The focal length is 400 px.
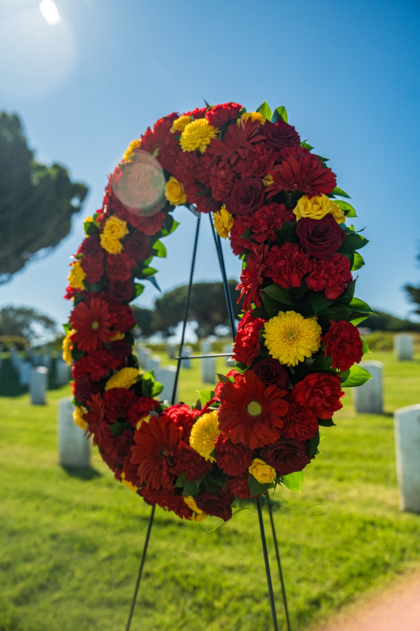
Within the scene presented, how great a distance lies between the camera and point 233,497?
1.66 metres

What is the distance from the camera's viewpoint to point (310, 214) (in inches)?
57.8

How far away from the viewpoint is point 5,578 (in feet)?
10.1

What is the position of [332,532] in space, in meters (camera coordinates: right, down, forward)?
(1.07, 1.89, 3.51)

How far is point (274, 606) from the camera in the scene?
1.57m

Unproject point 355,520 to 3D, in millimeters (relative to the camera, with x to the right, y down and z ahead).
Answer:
(1317, 1861, 3660)

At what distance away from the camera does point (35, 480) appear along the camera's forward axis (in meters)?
4.97

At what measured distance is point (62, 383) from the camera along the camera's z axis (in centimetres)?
1409

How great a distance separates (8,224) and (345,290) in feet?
62.4

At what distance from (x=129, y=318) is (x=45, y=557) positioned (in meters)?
2.41

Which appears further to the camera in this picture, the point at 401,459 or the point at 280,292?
the point at 401,459

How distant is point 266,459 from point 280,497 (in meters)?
0.32

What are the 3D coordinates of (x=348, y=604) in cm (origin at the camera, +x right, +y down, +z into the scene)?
(93, 193, 270)

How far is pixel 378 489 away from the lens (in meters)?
4.33

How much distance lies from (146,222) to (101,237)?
0.27 metres

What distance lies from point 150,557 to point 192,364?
13969mm

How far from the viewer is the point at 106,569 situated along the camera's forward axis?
312 cm

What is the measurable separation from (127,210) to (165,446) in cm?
124

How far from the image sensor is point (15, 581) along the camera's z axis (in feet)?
9.95

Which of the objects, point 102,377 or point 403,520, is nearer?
point 102,377

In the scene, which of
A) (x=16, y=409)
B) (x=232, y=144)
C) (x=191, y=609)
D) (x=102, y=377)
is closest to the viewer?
(x=232, y=144)

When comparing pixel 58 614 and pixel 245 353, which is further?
pixel 58 614

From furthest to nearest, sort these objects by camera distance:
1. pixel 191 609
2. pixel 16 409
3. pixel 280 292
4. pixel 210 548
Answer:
1. pixel 16 409
2. pixel 210 548
3. pixel 191 609
4. pixel 280 292
